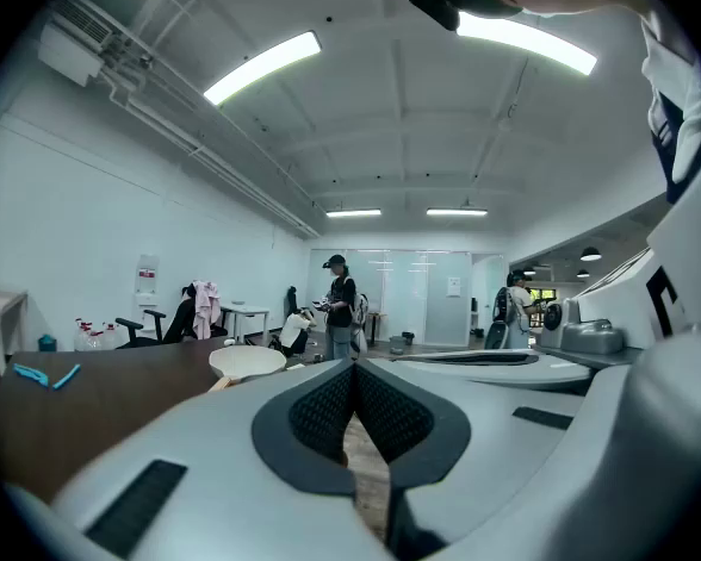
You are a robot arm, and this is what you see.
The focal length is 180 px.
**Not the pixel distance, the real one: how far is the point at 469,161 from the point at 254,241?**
5.15 m

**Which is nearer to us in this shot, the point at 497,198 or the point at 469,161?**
the point at 469,161

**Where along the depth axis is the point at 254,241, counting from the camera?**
3.76 m

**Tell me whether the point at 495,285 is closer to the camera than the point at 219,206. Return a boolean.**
false

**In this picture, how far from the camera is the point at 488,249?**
4.58 m

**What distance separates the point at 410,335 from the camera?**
4.44 m

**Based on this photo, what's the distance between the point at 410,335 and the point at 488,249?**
3.47 m

